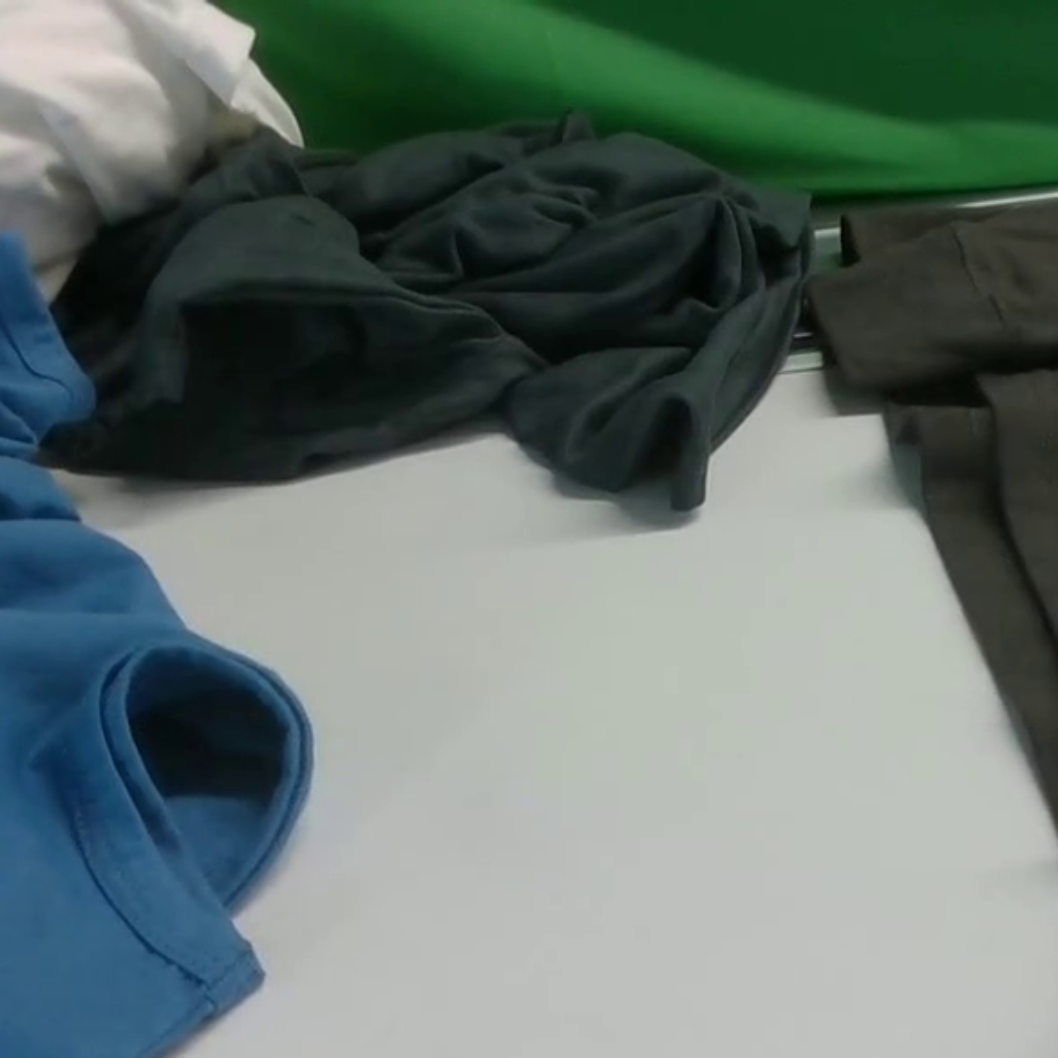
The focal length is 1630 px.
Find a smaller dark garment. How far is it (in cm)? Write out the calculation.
Position in the image: (527, 273)
Endpoints: (71, 278), (793, 322)
Size in the image = sqrt((793 - 71)^2 + (322 - 278)^2) = 723 px
Real size ≈ 23.4 cm
Distance from the camera = focal length * real size / size in the image = 1630 * 23.4 / 723 = 52.8 cm
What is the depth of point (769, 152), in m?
0.611
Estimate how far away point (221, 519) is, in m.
0.484
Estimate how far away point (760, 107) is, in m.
0.605
